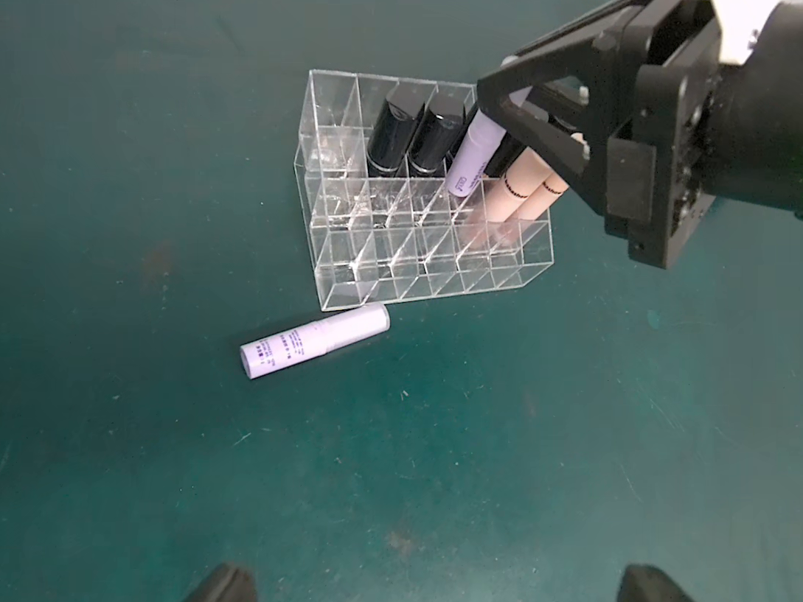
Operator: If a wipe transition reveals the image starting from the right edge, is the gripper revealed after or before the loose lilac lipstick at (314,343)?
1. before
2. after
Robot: 1. before
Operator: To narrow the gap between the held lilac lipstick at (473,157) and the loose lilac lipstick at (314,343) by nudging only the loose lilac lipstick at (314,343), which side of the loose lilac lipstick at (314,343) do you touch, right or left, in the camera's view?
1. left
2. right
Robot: 1. left
